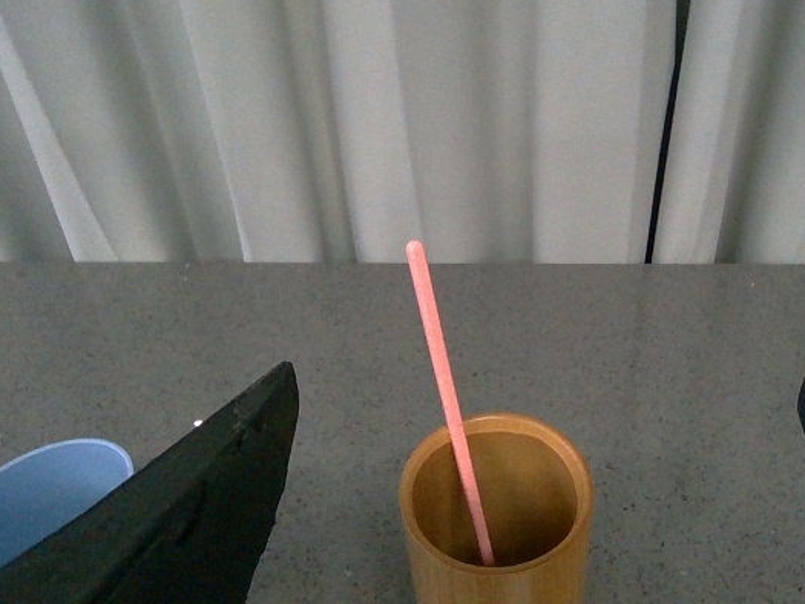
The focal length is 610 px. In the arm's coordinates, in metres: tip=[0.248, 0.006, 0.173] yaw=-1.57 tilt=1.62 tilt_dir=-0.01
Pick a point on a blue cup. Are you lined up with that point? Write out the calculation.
Blue cup: pixel (54, 482)
Going straight down, the gripper lands: below the picture
Error right in the picture ≈ -0.229 m
Error up in the picture ≈ 0.136 m
Picture right, in the arm's axes = (cos(yaw), sin(yaw)) = (cos(-1.57), sin(-1.57)) = (0.001, -1.000)
Picture up, in the arm's axes = (-sin(yaw), cos(yaw)) = (1.000, 0.001)
Move = error right * picture right + error up * picture up = -0.229 * (0.001, -1.000) + 0.136 * (1.000, 0.001) = (0.136, 0.229) m
New position = tip + move = (0.248, 0.006) + (0.136, 0.229) = (0.384, 0.235) m
Distance to move = sqrt(0.136^2 + 0.229^2) = 0.266 m
Lined up (within 0.02 m)? 0.266 >= 0.02, so no
